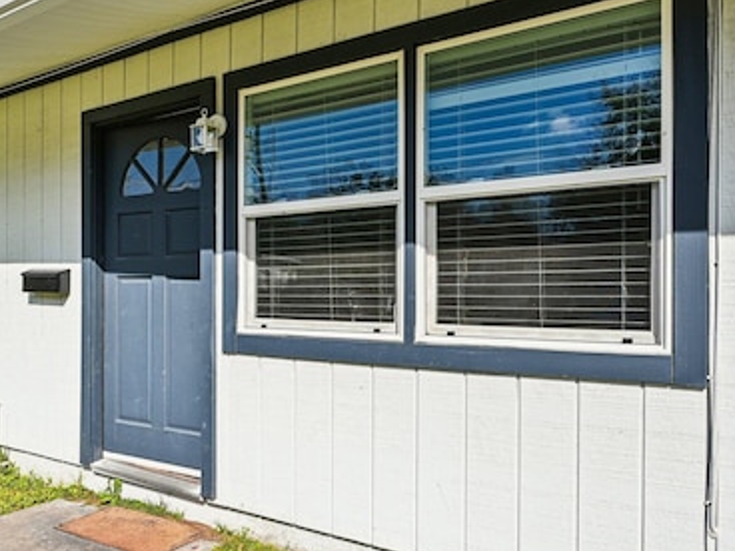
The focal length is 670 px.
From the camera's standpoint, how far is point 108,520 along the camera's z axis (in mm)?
3280

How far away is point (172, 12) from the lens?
312cm

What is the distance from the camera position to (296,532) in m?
2.98

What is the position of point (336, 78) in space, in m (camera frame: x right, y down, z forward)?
(-0.15, -0.86, 2.97)

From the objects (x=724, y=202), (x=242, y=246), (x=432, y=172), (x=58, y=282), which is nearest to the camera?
(x=724, y=202)

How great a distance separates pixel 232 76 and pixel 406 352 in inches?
62.9

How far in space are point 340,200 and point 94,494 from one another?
2.28m

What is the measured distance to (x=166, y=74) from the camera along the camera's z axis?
3.51m

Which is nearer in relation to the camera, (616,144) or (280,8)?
(616,144)

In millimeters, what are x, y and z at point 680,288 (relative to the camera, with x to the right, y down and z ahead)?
(957, 44, 2258)

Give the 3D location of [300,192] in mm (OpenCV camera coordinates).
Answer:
(-314, -376, 3061)

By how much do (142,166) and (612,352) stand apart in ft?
8.77

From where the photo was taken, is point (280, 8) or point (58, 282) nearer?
point (280, 8)

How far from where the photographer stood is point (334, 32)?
2943 mm

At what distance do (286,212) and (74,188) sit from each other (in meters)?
1.64

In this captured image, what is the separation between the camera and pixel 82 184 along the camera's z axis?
3863 millimetres

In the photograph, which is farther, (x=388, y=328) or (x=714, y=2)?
(x=388, y=328)

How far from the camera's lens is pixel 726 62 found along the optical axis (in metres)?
2.23

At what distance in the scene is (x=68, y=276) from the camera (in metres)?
3.88

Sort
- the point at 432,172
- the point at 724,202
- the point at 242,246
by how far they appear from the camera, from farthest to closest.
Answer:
1. the point at 242,246
2. the point at 432,172
3. the point at 724,202

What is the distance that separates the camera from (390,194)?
2788 mm

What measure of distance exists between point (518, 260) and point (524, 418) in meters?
0.57

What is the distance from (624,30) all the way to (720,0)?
27cm
